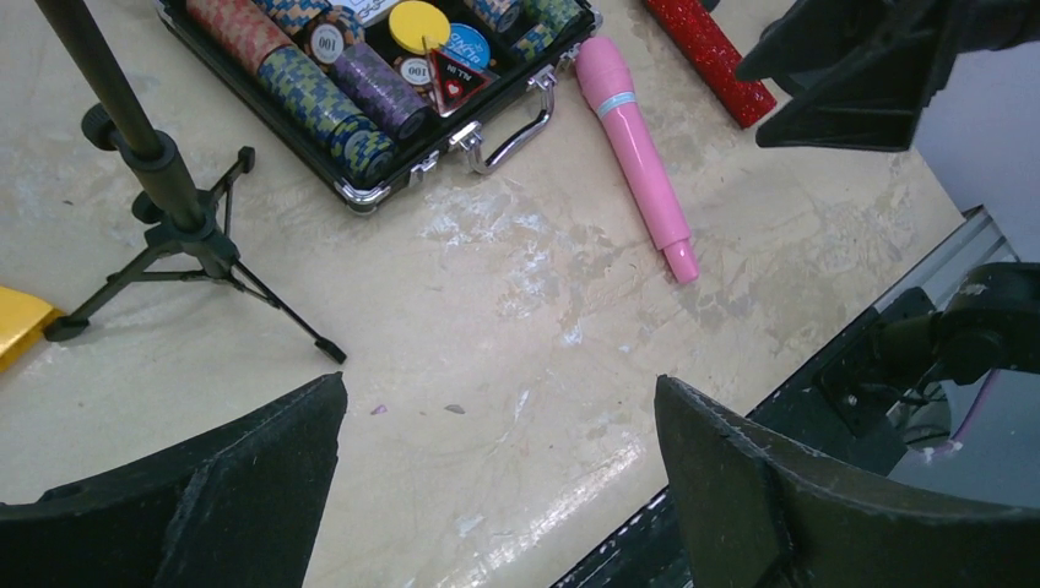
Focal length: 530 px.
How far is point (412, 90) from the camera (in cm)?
39.0
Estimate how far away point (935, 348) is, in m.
0.45
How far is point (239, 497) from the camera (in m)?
0.09
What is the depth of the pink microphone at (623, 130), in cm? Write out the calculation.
True size ≈ 23.3 cm
Edges: (589, 39), (682, 283)
Size in pixels = sqrt((682 - 589)^2 + (283 - 39)^2) = 261 px
Depth = focal length * true size / size in pixels = 530 * 23.3 / 261 = 47.3 cm
